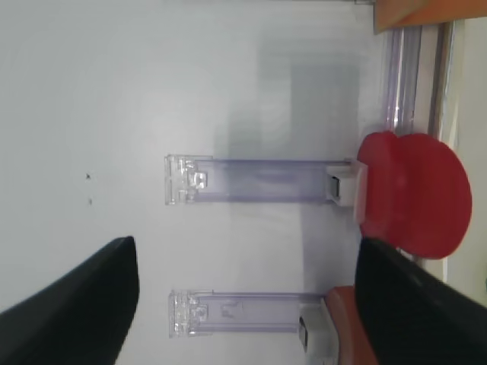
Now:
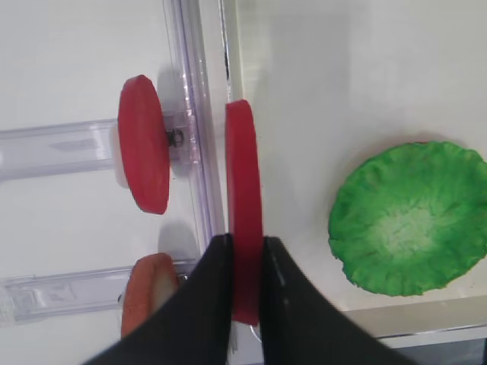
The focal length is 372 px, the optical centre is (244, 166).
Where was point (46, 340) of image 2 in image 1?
[209, 354]
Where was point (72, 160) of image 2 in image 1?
[273, 191]
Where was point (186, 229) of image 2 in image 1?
hidden
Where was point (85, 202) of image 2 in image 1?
[275, 229]
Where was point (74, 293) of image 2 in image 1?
[245, 312]
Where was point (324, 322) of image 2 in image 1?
on the gripper
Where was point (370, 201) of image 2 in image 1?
out of view
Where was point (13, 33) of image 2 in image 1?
[252, 79]
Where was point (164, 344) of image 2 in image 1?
on the gripper
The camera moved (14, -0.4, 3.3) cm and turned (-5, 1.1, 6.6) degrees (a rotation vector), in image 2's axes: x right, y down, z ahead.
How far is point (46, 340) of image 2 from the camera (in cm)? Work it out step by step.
Match in image 1: (209, 354)
Lens distortion: small
With the camera's turn undone = (209, 354) rotated by (5, -1.1, -6.6) degrees = (223, 318)
Disparity in x = 223 - 46 = 177 px
Pixels from centre = 223 - 244 = -21 px
Depth = (focal length × move right - pixels from centre × move ahead) / disparity = (372 × 14 - (-21) × 3.3) / 177 = (5208 - (-69.3)) / 177 = 5277.3 / 177 = 29.8 cm
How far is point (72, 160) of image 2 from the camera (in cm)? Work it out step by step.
Match in image 1: (273, 191)
Lens distortion: small
With the camera's turn undone = (273, 191) rotated by (5, -1.1, -6.6) degrees = (267, 155)
Disparity in x = 267 - 72 = 195 px
Pixels from centre = 267 - 244 = 23 px
Depth = (focal length × move right - pixels from centre × move ahead) / disparity = (372 × 14 - 23 × 3.3) / 195 = (5208 - 75.9) / 195 = 5132.1 / 195 = 26.3 cm
